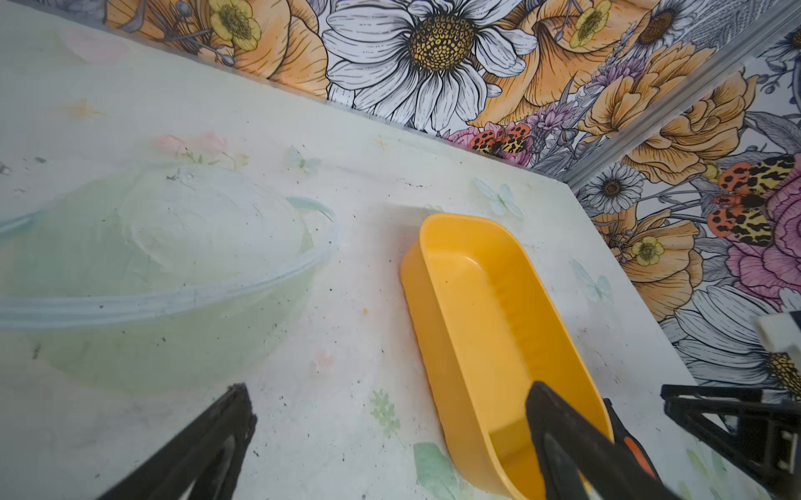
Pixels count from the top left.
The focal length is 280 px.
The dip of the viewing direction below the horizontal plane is 46 degrees.
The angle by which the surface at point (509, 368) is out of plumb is 89 degrees.
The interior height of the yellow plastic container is 0.06 m.
